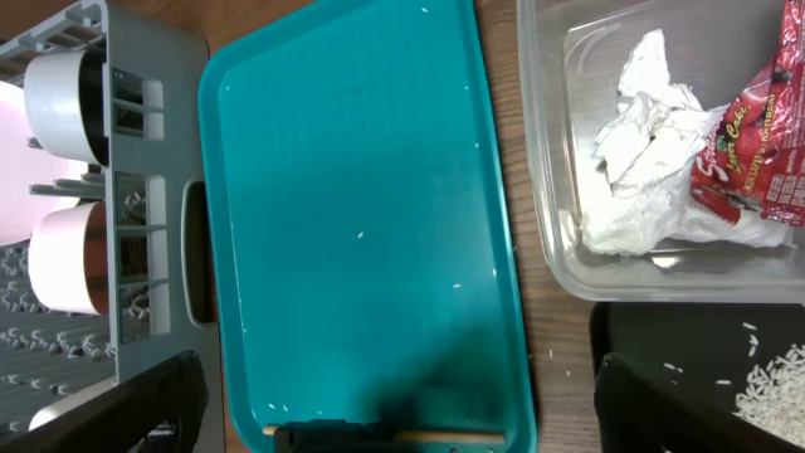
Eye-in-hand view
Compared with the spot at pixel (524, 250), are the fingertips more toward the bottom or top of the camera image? bottom
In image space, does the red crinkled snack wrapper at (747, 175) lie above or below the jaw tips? above
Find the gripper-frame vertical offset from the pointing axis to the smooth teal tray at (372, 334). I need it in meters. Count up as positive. -0.16
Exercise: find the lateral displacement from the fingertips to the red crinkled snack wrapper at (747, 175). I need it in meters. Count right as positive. 0.17
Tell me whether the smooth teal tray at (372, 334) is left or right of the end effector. left
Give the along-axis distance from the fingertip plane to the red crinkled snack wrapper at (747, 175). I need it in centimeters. 12
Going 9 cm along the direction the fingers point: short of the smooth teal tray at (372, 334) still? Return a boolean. true
